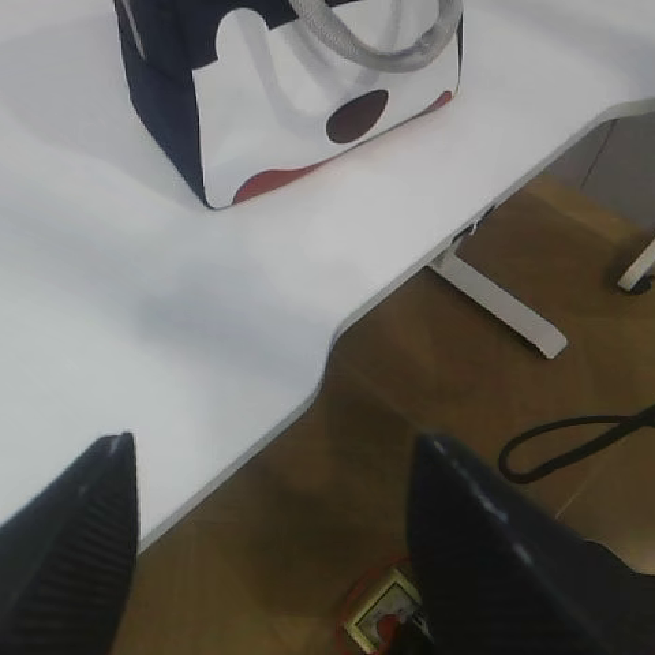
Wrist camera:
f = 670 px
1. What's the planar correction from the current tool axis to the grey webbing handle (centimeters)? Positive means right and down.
(6.8, -7.0)
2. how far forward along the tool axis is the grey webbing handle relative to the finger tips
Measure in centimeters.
27.6
